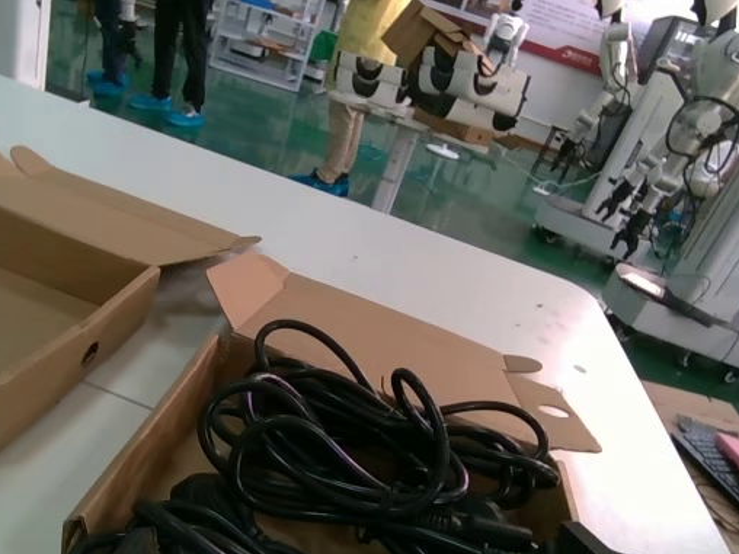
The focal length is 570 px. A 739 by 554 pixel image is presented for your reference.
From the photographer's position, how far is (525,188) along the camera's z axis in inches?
168.37

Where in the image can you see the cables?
(364,461)

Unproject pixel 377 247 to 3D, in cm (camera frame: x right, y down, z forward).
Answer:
(0.9, -3.6, 72.4)

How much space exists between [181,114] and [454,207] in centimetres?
156.2

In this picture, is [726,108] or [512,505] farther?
[726,108]

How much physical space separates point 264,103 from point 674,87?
2.518 meters

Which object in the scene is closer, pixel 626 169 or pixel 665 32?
pixel 626 169

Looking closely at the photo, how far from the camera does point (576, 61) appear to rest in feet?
15.388

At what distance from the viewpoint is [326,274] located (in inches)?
24.33

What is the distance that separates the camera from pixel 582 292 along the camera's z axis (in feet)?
2.665

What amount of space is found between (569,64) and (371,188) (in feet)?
8.747

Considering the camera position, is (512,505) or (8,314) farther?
(8,314)

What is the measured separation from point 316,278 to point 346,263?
6.3cm

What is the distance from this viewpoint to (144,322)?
0.432m

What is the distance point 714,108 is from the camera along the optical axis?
189.9 centimetres

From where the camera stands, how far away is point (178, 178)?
28.76 inches

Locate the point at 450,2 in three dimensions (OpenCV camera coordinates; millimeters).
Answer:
(655, -2250, 4796)

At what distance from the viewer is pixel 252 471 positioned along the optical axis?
28.5cm
